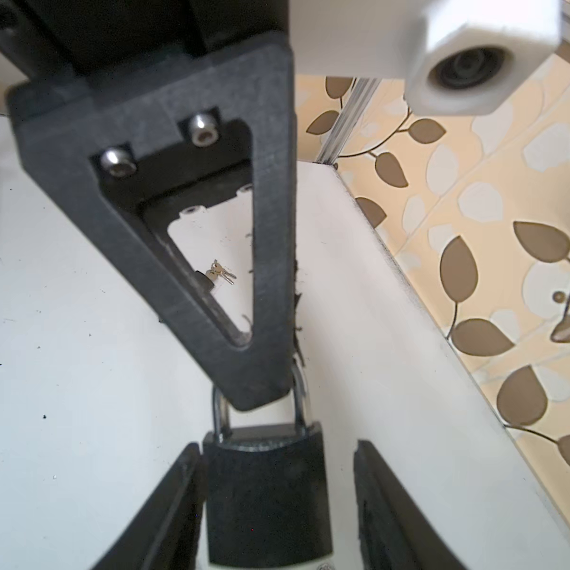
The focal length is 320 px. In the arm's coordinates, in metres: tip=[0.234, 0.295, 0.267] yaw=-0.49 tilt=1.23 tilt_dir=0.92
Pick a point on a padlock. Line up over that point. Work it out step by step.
Padlock: pixel (267, 501)
Spot straight below the gripper: (277, 459)
Gap right in the image ~ -0.007 m
Gap up in the image ~ -0.012 m
Image right, in the arm's axes = (cos(yaw), sin(yaw)) = (cos(-0.49), sin(-0.49)) = (0.882, -0.471)
Image up, in the arm's axes = (-sin(yaw), cos(yaw)) = (0.471, 0.882)
Move = gap right * image right + gap up * image up = -0.007 * (0.882, -0.471) + (-0.012) * (0.471, 0.882) = (-0.012, -0.007) m
Goal = tip + move = (0.234, 0.295) + (-0.012, -0.007) = (0.222, 0.288) m
Distance to move = sqrt((-0.012)**2 + (-0.007)**2) = 0.014 m
Lined up before the move (within 0.02 m)? 0.014 < 0.02, so yes
